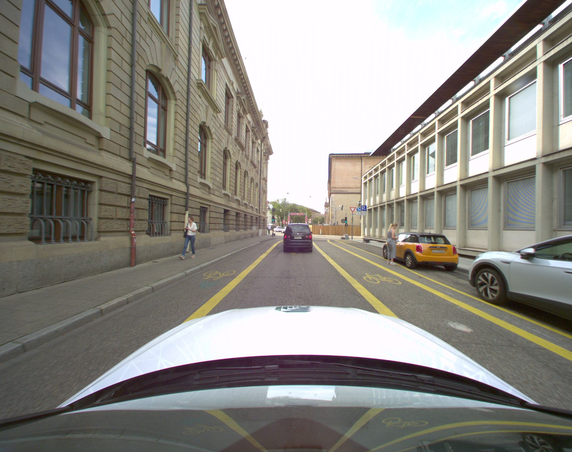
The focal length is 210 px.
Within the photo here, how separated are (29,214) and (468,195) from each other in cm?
1678

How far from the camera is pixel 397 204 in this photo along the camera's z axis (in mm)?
19575

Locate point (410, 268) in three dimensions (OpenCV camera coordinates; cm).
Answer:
(468, 168, 829)

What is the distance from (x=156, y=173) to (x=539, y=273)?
11.3m

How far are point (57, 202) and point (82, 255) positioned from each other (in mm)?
1392

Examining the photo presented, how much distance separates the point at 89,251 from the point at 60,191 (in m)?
1.59

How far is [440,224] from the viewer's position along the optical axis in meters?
13.7

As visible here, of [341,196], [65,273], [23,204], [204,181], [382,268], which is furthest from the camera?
[341,196]

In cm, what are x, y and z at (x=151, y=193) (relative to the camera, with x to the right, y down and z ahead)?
(-540, -121, 833)

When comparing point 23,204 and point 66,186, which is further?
point 66,186

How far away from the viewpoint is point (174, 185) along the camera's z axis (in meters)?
9.60

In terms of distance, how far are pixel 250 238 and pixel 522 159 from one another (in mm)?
22208

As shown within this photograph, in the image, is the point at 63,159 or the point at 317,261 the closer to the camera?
the point at 63,159

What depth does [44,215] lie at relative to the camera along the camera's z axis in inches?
190

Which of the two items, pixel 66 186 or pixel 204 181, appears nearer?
pixel 66 186

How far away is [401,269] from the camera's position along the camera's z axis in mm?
7971

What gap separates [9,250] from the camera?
4.04 metres

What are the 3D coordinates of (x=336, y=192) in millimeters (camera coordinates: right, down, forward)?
(10699, -7242, 48791)

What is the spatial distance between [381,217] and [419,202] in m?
7.76

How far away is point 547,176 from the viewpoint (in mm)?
7820

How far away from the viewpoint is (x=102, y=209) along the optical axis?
6.09 meters

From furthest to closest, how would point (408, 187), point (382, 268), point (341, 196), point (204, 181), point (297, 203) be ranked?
point (297, 203)
point (341, 196)
point (408, 187)
point (204, 181)
point (382, 268)

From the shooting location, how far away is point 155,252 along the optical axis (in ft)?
27.4
